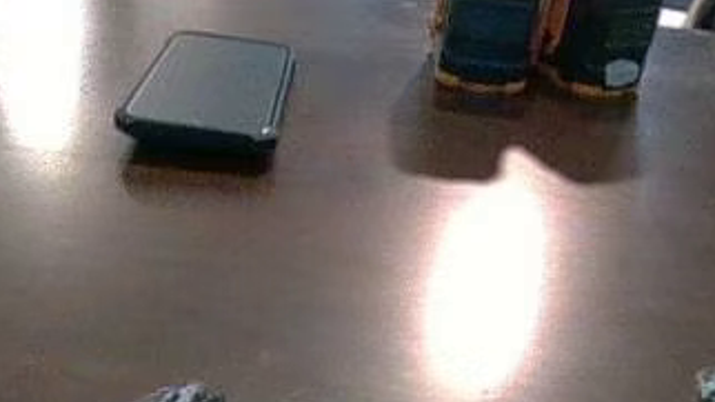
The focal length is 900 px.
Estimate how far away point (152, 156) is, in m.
0.41
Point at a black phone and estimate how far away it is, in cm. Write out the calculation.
Position in the image: (209, 87)
Endpoints: (137, 86), (285, 104)
Size in pixels = √((285 - 137)² + (104 - 86)²) = 149 px
True size ≈ 7.3 cm
Depth = focal length × true size / size in pixels = 900 × 7.3 / 149 = 44.1 cm
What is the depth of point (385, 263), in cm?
35.7
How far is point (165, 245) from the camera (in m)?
0.35
